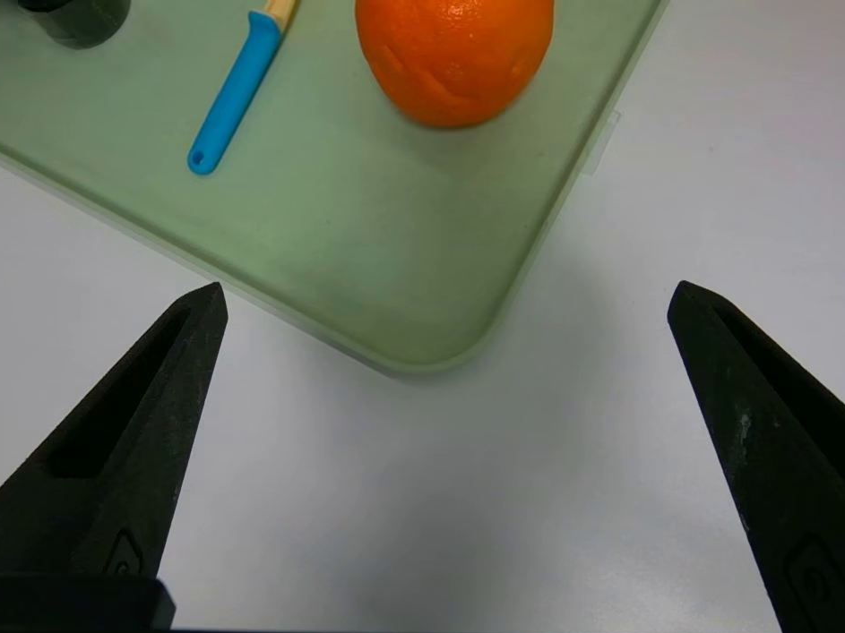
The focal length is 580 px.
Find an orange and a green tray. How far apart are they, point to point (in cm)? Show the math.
Orange: at (452, 50), depth ≈ 19.3 cm
Green tray: at (365, 216), depth ≈ 25.1 cm
Difference across the image ≈ 5.5 cm
Depth difference = 25.1 - 19.3 = 5.8 cm
Straight-line distance = √(difference across the image² + depth difference²) = √(5.5² + 5.8²) = 8.0 cm
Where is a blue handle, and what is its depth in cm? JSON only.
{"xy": [245, 77], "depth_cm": 26.6}
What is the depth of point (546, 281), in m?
0.233
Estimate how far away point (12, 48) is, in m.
0.307
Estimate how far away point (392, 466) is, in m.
0.229
